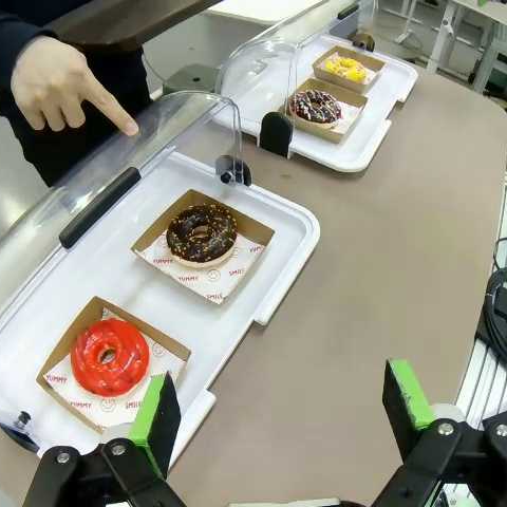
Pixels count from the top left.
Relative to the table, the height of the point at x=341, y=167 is 2.6 centimetres.
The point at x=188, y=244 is 3.7 centimetres above the table.
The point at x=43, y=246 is 17.9 centimetres above the table.
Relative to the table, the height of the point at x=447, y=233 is 0.0 centimetres.
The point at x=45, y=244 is 18.0 centimetres above the table.
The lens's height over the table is 43.2 centimetres.
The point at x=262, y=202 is 2.1 centimetres above the table.
